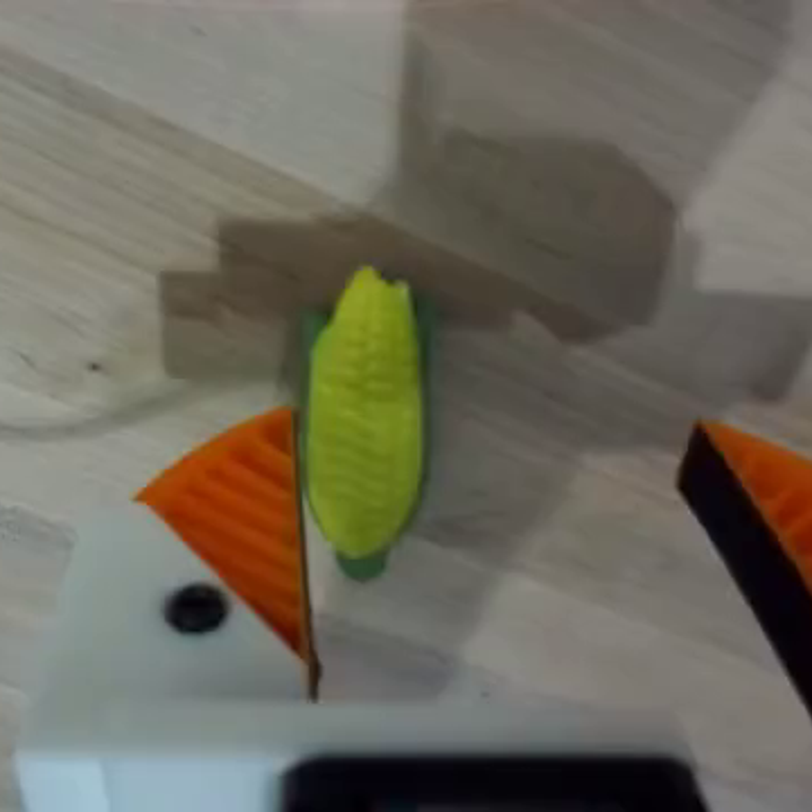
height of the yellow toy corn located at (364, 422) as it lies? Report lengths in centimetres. Its top is 3.1 cm up.
